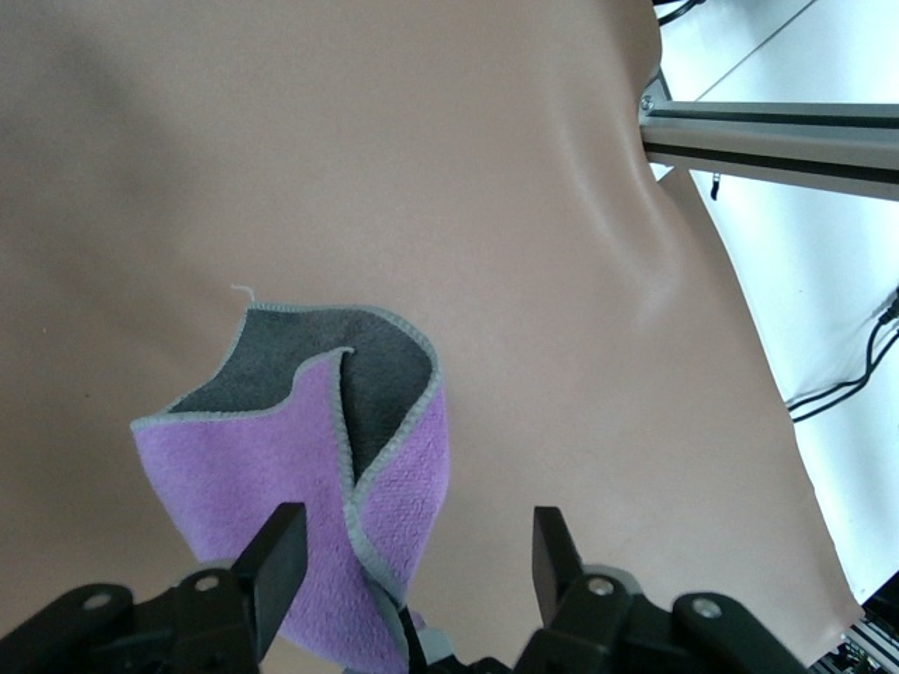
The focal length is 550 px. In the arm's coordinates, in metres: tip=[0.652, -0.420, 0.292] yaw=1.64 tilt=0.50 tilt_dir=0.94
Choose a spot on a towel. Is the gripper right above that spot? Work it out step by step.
Towel: at (295, 464)
Where the gripper would land: (419, 548)
Offset right in the image ≈ -0.030 m
Offset up in the image ≈ 0.014 m
Image right, in the arm's axes = (cos(yaw), sin(yaw)) = (cos(1.64), sin(1.64)) = (-0.069, 0.998)
Image up, in the arm's axes = (-sin(yaw), cos(yaw)) = (-0.998, -0.069)
Move = offset right × image right + offset up × image up = -0.030 × (-0.069, 0.998) + 0.014 × (-0.998, -0.069) = (-0.012, -0.031) m
New position = tip + move = (0.652, -0.420) + (-0.012, -0.031) = (0.640, -0.451) m
Distance to move = √((-0.012)² + (-0.031)²) = 0.033 m
Lined up (within 0.02 m)? 0.033 ≥ 0.02, so no
